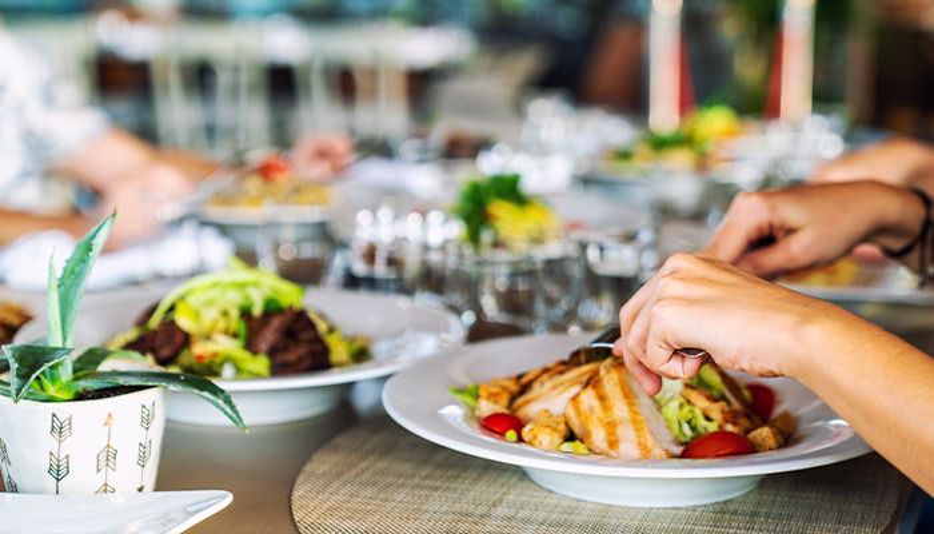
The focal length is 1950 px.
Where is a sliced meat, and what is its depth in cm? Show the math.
Location: (619, 417)
Edge pixels: (582, 389), (675, 455)
Apparent size = √((675 - 582)² + (455 - 389)²) = 114 px
Physical size ≈ 6.8 cm
Depth = focal length × physical size / apparent size = 1950 × 6.8 / 114 = 116.3 cm
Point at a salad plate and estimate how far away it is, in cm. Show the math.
Location: (599, 471)
Edge pixels: (383, 399), (867, 451)
Apparent size = √((867 - 383)² + (451 - 399)²) = 487 px
Physical size ≈ 28.4 cm
Depth = focal length × physical size / apparent size = 1950 × 28.4 / 487 = 113.7 cm
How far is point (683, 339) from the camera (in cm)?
108.6
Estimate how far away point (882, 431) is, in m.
1.035
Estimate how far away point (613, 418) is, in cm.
115.2
